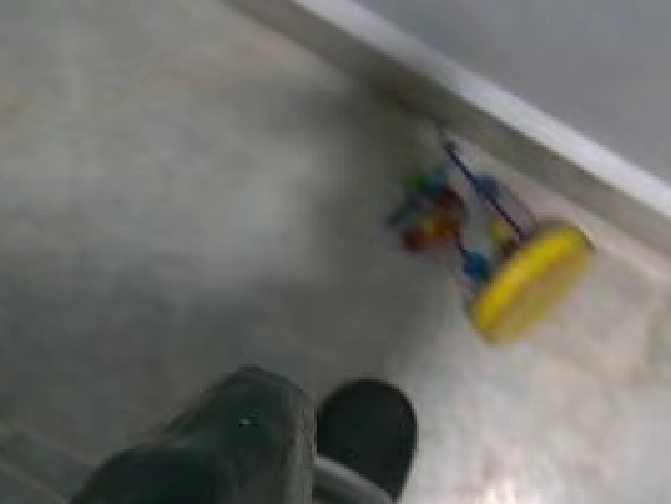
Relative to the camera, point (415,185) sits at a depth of 64 centimetres.
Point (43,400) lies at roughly 67 centimetres from the camera.
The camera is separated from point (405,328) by 64 centimetres.
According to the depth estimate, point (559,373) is 63 centimetres from the camera.
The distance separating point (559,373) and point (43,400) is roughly 33 centimetres.
